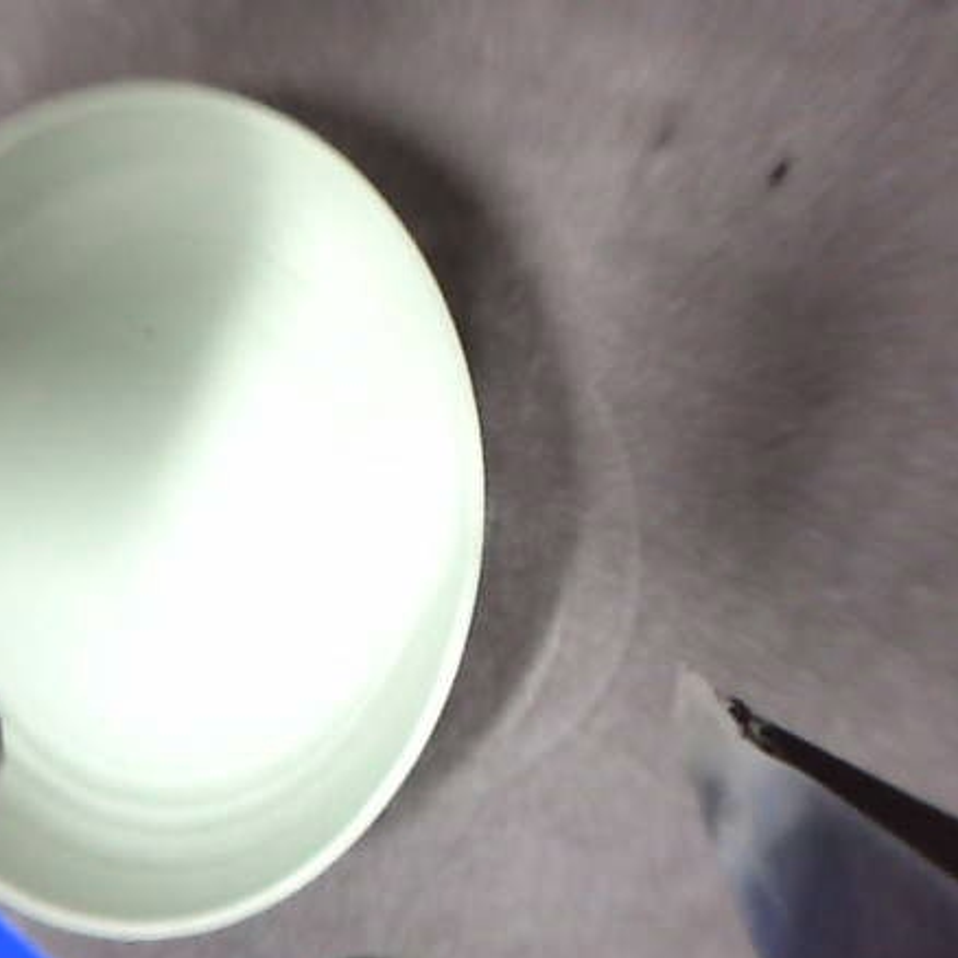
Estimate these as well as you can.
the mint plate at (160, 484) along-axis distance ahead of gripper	12.1 cm.
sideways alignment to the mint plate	4.8 cm left.
